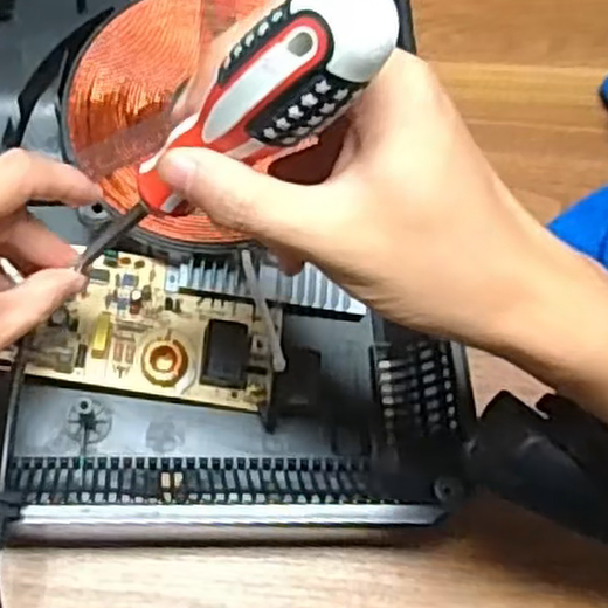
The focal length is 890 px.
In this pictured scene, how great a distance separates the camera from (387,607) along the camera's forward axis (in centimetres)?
44.4

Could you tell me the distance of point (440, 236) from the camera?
0.284 metres

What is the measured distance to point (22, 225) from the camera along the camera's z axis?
1.130 ft

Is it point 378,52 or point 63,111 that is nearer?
point 378,52

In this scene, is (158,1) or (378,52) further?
(158,1)

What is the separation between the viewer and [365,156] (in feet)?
0.916

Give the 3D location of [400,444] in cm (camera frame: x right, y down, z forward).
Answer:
(4.4, 6.6, 45.3)

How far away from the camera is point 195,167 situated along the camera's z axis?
10.70 inches

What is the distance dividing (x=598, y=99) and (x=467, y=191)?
1.029 ft

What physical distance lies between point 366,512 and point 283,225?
0.575 ft

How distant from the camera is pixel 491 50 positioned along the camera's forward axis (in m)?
0.571

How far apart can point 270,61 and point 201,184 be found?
47 mm

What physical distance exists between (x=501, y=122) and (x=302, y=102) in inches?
13.00

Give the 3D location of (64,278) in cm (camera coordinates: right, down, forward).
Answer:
(-9.9, -1.0, 36.1)

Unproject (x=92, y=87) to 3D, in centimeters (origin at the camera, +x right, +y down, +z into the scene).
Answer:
(-11.1, -11.5, 45.4)

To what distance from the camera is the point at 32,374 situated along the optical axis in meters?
0.419

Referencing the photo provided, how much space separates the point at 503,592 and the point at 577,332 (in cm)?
20.5

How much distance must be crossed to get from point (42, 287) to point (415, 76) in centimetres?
16.9

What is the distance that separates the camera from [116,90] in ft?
1.496

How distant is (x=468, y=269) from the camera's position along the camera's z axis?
286 millimetres
